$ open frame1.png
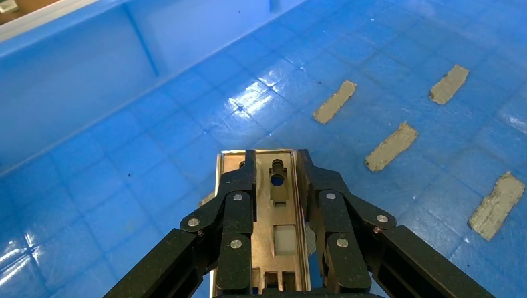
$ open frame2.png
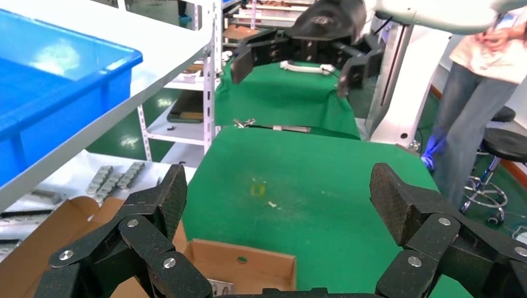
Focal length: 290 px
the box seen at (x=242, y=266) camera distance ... 0.49 metres
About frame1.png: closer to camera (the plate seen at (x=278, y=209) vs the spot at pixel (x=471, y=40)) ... The plate seen at (x=278, y=209)
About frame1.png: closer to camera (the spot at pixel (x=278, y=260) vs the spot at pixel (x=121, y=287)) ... The spot at pixel (x=121, y=287)
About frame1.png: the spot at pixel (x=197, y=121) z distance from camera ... 0.22 metres
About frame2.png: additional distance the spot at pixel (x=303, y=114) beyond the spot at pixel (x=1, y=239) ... 0.85 metres
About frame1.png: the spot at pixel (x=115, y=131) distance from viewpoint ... 0.21 metres
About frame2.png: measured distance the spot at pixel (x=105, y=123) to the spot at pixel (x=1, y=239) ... 0.50 metres
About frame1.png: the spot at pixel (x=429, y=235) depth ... 0.16 metres
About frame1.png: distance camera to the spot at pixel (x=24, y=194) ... 0.19 metres
